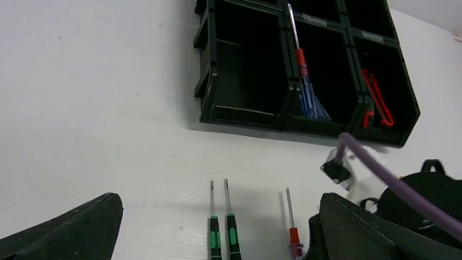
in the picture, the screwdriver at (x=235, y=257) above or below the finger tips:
Below.
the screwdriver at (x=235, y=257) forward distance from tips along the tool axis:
8.5 centimeters.
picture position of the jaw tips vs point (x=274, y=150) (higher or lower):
Lower.
